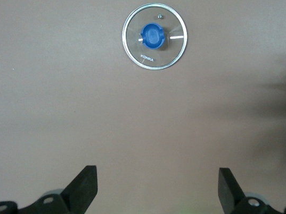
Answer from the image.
> What's the along-axis gap between the gripper tips and the lid near (155, 37), in centimeters?
35.8
> Compared with the jaws, is the lid near (155, 37) on the left or the right?
left
> Which direction along the image's vertical axis must the gripper shift to point at the lid near (155, 37)?
up
